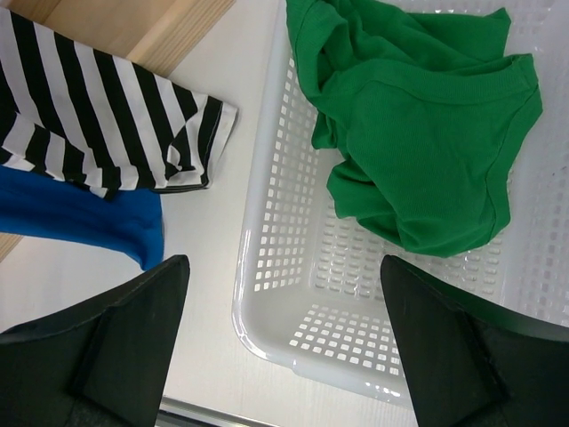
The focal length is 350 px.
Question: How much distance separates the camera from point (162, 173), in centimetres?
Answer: About 40.0 centimetres from the camera.

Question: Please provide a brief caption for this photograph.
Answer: Sorting fabric items with a gripper

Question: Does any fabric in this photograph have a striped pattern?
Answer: Yes, one piece of fabric has black and white stripes.

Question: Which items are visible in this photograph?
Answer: The photograph shows a white perforated plastic basket, green fabric, black-and-white striped fabric, blue fabric, light-coloured wood and two dark gripper fingers.

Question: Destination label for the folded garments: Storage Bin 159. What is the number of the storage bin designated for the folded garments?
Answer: Storage Bin 159

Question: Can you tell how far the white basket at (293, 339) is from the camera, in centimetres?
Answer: I'd estimate 29.7 centimetres.

